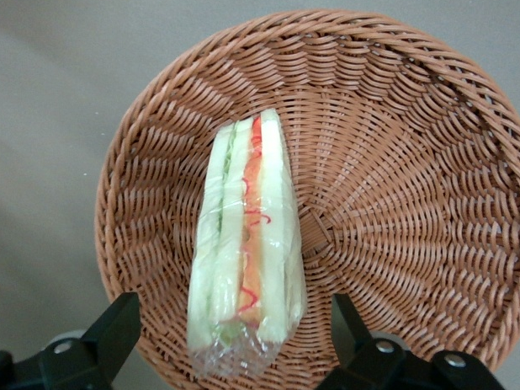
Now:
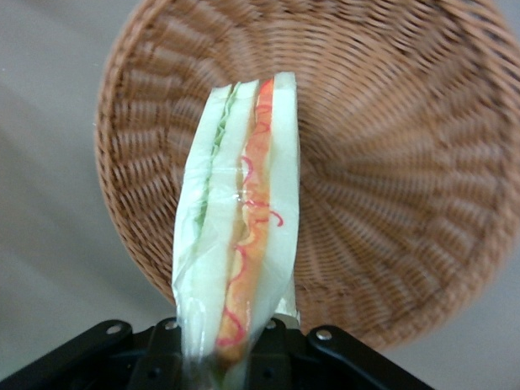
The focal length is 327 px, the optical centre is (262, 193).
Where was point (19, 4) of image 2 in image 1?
[13, 44]
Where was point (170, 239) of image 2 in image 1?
[167, 306]
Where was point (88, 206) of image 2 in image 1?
[64, 264]
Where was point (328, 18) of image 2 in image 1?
[349, 94]
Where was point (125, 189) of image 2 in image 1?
[124, 251]
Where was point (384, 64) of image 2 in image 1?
[398, 140]
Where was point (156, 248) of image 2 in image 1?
[152, 316]
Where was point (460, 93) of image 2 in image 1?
[472, 174]
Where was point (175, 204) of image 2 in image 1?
[173, 265]
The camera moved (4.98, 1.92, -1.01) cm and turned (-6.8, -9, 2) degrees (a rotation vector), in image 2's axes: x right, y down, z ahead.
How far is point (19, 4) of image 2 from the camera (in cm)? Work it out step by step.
Match in image 1: (13, 44)
Lens distortion: small
Corrected for the turn = (13, 44) rotated by (6.8, 9, -2) degrees = (69, 20)
Disparity in x = 69 - 19 = 50 px
Pixels from centre = 69 - 262 = -193 px
Depth = (focal length * move right - pixels from centre * move ahead) / disparity = (327 * 4.98 - (-193) * (-1.01)) / 50 = (1628.46 - 194.93) / 50 = 1433.53 / 50 = 28.7 cm
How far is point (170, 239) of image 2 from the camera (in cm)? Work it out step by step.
Match in image 1: (167, 306)
Lens distortion: small
Corrected for the turn = (167, 306) rotated by (6.8, 9, -2) degrees = (226, 263)
Disparity in x = 226 - 170 = 56 px
Pixels from centre = 226 - 262 = -36 px
Depth = (focal length * move right - pixels from centre * move ahead) / disparity = (327 * 4.98 - (-36) * (-1.01)) / 56 = (1628.46 - 36.36) / 56 = 1592.1 / 56 = 28.4 cm
